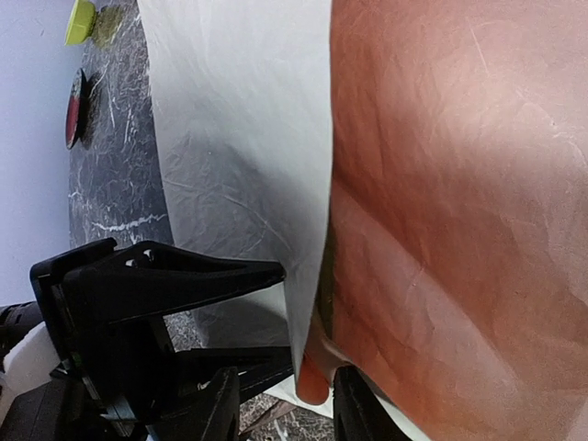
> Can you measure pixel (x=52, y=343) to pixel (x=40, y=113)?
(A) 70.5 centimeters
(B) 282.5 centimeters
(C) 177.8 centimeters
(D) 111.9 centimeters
A
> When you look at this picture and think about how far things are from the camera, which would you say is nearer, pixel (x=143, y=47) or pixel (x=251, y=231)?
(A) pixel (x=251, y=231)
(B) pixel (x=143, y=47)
A
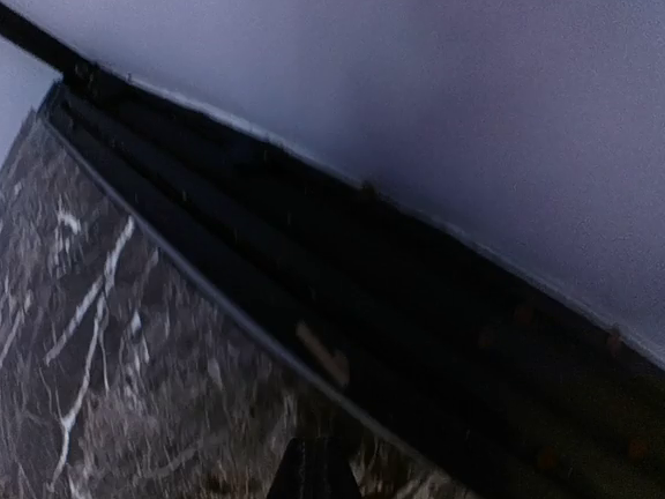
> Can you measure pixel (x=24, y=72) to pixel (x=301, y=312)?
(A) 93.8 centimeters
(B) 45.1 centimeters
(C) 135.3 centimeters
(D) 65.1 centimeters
B
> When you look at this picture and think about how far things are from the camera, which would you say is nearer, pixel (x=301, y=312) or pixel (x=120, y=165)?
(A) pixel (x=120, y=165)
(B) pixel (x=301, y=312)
B
